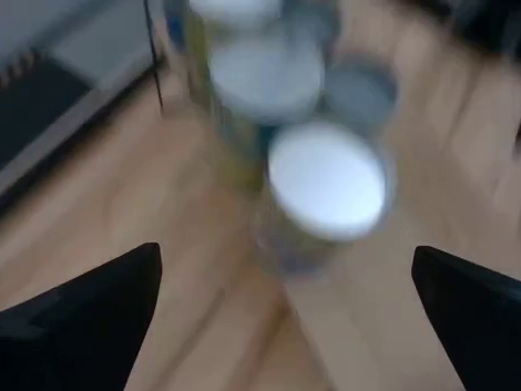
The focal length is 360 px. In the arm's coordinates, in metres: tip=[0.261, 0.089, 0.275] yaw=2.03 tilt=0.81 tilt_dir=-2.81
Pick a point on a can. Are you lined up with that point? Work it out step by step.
Can: at (330, 186)
Spot straight below the gripper: (236, 343)
Error right in the picture ≈ 0.030 m
Error up in the picture ≈ 0.054 m
Picture right, in the arm's axes = (cos(yaw), sin(yaw)) = (cos(2.03), sin(2.03)) = (-0.443, 0.896)
Picture up, in the arm's axes = (-sin(yaw), cos(yaw)) = (-0.896, -0.443)
Move = error right · picture right + error up · picture up = 0.030 · (-0.443, 0.896) + 0.054 · (-0.896, -0.443) = (-0.062, 0.003) m
Goal = tip + move = (0.261, 0.089) + (-0.062, 0.003) = (0.199, 0.092) m
Distance to move = √((-0.062)² + 0.003²) = 0.062 m
Lined up (within 0.02 m)? 0.062 ≥ 0.02, so no
